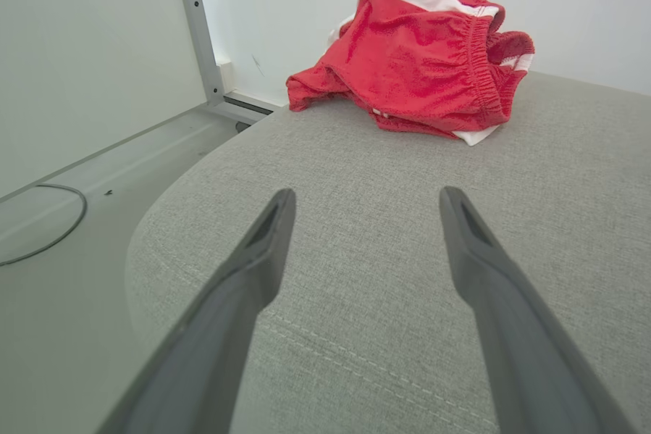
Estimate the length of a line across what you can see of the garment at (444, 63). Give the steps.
Physical span ~ 19.6 cm
Edges: (330, 39), (521, 79)
Span in the image = sqrt((521 - 330)**2 + (79 - 39)**2) = 195 px
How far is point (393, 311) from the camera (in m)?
0.209
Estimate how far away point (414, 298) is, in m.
0.213
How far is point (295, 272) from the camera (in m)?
0.232
